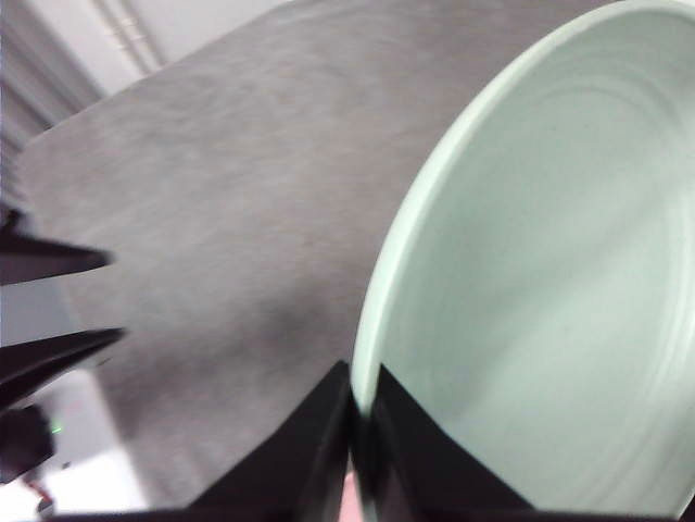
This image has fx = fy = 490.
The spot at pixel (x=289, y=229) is 0 mm above the work surface.
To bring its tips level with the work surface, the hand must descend 337 mm.
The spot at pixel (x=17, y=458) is 16 mm above the work surface.
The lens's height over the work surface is 461 mm.
